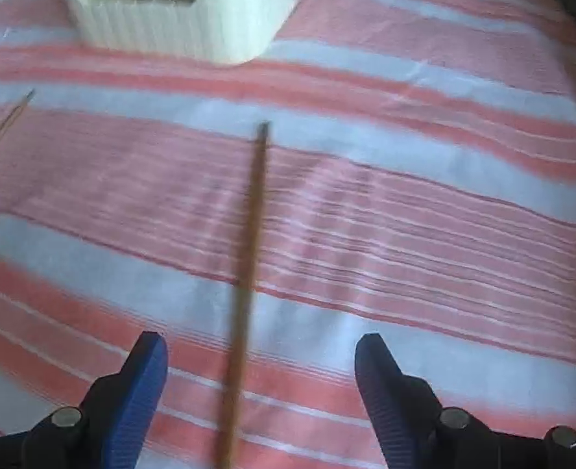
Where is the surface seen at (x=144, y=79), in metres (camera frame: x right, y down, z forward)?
(-0.097, -0.106, 0.246)

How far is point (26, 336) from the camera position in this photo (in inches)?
6.24

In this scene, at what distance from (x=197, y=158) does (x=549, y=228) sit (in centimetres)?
20.4

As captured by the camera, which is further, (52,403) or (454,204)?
(454,204)

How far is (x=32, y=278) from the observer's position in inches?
6.84

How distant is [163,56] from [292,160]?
134mm

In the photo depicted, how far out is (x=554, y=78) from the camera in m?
0.25

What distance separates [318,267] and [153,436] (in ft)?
0.34

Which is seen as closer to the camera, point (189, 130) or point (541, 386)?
point (541, 386)

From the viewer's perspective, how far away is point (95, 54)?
10.38 inches

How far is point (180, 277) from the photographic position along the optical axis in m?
0.18

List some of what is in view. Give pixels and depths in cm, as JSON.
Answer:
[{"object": "white basket", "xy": [202, 5], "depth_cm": 21.1}, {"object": "chopstick", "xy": [244, 304], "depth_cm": 17.4}]

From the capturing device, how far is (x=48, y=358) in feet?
0.51

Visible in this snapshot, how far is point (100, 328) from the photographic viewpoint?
6.47 inches

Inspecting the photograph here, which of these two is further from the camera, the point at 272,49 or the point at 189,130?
the point at 272,49

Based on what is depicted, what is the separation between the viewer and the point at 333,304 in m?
0.17

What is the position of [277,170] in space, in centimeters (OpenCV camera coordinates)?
(-0.5, -3.4, 20.9)

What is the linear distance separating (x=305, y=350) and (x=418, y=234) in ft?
0.26
